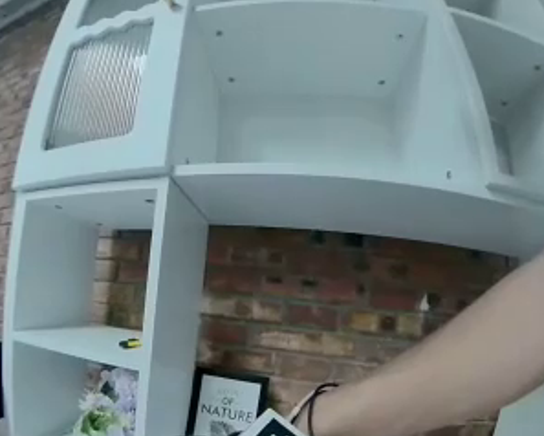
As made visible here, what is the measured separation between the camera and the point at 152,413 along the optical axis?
0.926 feet

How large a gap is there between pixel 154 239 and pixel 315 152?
16.55 inches

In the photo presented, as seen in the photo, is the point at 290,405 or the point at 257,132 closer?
the point at 290,405

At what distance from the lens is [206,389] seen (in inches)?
18.81

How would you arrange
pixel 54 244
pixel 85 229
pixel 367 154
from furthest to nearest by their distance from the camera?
pixel 367 154
pixel 85 229
pixel 54 244

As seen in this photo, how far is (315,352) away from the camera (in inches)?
22.45

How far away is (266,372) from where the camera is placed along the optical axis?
1.828 feet

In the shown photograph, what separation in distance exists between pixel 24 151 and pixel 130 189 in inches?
9.60

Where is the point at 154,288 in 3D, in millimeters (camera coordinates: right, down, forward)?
(-142, 83, 311)

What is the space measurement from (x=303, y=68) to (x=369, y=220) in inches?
13.35

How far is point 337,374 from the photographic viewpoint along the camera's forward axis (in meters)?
0.557

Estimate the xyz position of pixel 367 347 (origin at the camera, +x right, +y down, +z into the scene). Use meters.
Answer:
(0.220, 0.265, 0.574)

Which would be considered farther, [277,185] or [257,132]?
[257,132]

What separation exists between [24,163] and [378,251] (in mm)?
718

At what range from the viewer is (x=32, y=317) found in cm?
33.8

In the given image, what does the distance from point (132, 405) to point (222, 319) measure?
1.064 ft

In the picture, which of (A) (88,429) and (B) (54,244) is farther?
(B) (54,244)

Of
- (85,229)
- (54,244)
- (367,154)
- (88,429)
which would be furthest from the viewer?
(367,154)

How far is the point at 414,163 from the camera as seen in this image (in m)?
0.542

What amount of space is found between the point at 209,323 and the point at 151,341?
0.308 meters

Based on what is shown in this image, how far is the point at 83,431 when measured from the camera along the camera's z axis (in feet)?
0.853

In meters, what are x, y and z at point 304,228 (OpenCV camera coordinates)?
(0.066, 0.019, 0.585)

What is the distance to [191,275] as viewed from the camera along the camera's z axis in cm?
44.9
